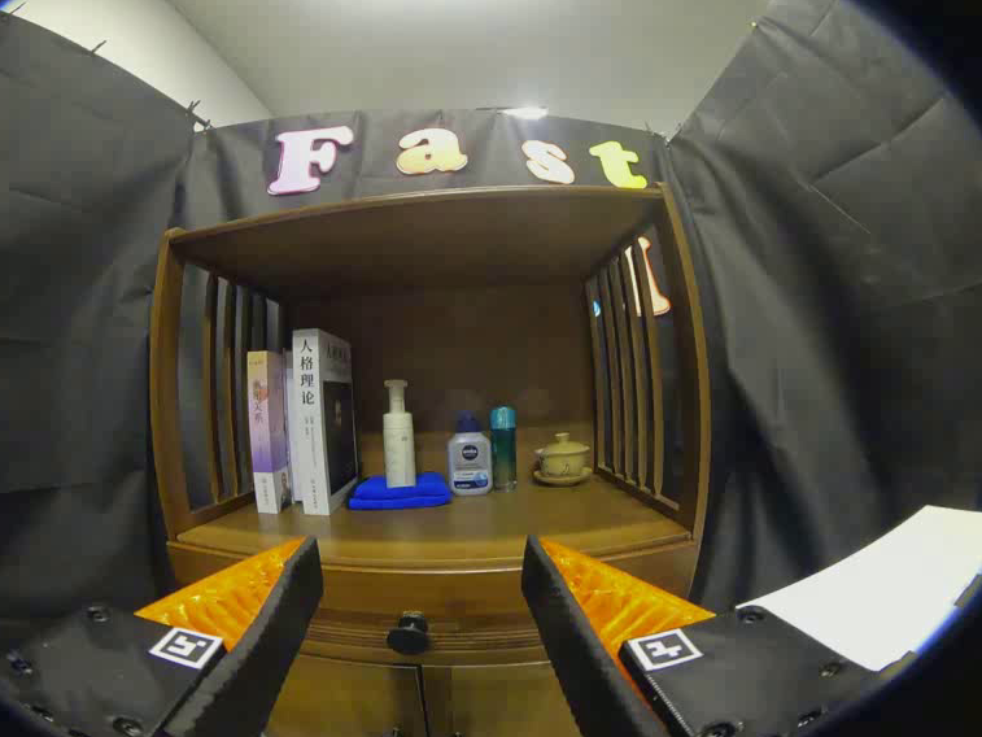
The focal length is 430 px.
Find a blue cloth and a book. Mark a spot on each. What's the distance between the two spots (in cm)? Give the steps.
Blue cloth: pixel (375, 496), depth ~ 52.8 cm
Book: pixel (323, 382), depth ~ 52.3 cm
Gap in the image plane ~ 18.2 cm
Depth gap = 52.8 - 52.3 = 0.5 cm
Distance = sqrt(gap in the image plane**2 + depth gap**2) = sqrt(18.2**2 + 0.5**2) = 18.2 cm
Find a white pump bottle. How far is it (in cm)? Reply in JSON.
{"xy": [398, 421], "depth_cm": 59.6}
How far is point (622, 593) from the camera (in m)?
0.093
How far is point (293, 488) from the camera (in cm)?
54.0
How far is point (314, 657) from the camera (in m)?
0.321
